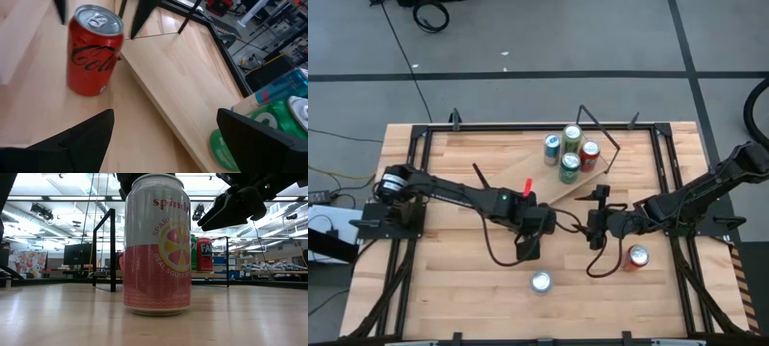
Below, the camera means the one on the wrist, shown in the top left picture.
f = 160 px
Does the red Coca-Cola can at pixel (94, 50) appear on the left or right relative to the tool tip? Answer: left
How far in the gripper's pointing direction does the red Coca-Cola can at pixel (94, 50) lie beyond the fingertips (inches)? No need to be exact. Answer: Around 3 in to go.
